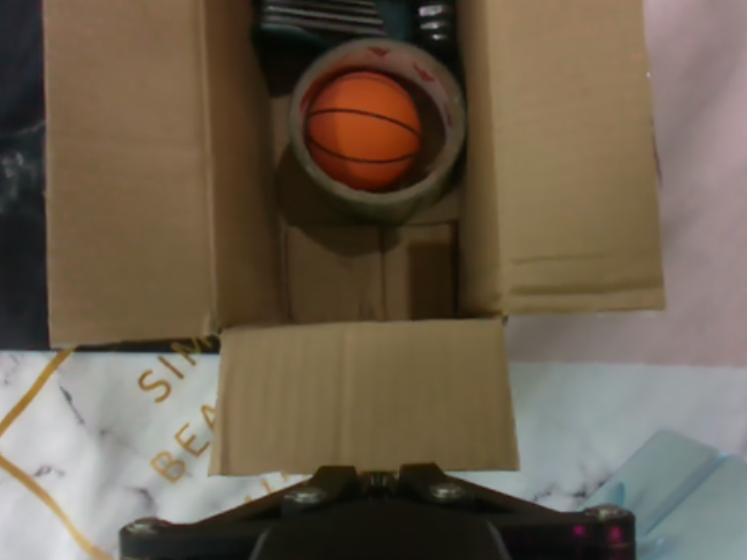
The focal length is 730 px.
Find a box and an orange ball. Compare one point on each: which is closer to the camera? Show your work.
Box: at (356, 311), depth ≈ 40.2 cm
Orange ball: at (363, 113), depth ≈ 35.6 cm
Compare the depths: 35.6 < 40.2
Answer: orange ball
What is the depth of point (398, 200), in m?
0.351
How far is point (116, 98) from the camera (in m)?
0.259
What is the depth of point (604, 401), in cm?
40.6
